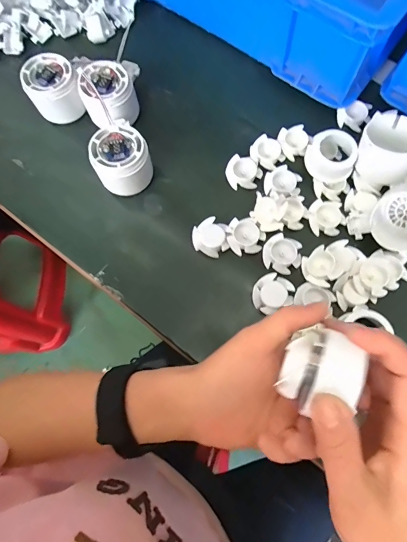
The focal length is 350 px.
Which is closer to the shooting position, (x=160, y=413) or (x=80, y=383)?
(x=160, y=413)

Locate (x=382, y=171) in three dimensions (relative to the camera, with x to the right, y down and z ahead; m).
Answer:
(0.190, -0.106, 0.352)

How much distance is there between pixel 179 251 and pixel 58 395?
20.8 cm

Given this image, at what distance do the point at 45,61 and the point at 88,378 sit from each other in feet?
1.112

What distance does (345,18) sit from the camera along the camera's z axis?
1.045ft

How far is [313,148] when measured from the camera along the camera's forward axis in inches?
14.58

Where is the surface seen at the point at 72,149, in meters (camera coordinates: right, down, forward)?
(-0.160, -0.151, 0.435)

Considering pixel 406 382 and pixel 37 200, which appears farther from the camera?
pixel 37 200

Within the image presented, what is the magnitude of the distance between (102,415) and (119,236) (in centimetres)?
20.8

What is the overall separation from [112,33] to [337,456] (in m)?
0.526

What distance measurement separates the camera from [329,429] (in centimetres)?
18.3

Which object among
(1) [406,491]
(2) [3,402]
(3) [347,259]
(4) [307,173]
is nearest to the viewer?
(1) [406,491]

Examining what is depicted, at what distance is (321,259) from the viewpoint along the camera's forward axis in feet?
1.163

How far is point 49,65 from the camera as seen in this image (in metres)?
0.387

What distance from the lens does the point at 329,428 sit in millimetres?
183

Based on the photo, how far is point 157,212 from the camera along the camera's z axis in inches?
15.46

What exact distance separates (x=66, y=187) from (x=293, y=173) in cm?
27.6

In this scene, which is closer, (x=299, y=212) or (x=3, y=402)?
(x=3, y=402)

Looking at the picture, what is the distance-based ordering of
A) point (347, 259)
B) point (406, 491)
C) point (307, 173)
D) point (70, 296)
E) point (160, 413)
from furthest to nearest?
point (70, 296)
point (307, 173)
point (347, 259)
point (160, 413)
point (406, 491)

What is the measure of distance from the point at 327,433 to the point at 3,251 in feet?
3.495

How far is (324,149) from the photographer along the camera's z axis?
0.396 metres

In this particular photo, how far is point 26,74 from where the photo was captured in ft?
1.247

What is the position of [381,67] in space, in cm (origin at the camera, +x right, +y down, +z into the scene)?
(22.0, -25.2, 40.4)
